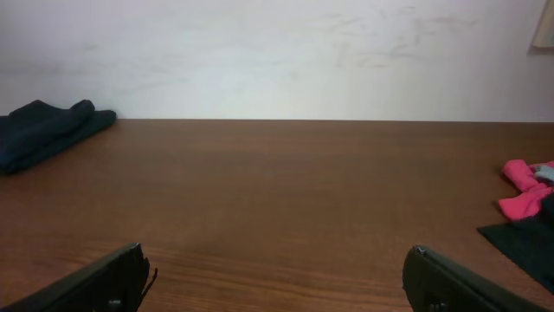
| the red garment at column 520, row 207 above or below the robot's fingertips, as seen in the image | Above. |
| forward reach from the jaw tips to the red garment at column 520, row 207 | 20 centimetres. |
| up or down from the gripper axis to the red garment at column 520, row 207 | Down. |
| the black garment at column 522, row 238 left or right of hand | Right. |
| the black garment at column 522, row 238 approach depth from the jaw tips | 16 centimetres. |
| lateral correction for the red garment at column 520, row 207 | Right. |
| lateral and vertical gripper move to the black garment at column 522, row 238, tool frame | Right: 26 centimetres, then down: 13 centimetres. |
